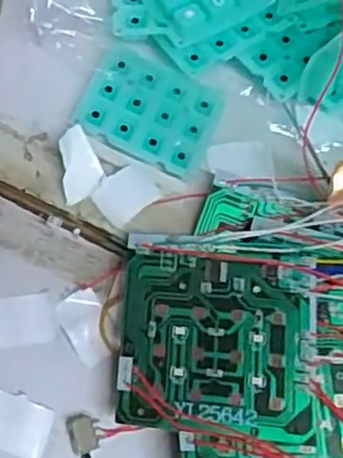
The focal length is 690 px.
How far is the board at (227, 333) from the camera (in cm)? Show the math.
Edges: (120, 343), (315, 343)
Real size: about 7.4 cm
Size in pixels = 315 - 120 = 195 px
Depth = focal length * real size / size in pixels = 690 * 7.4 / 195 = 26.2 cm
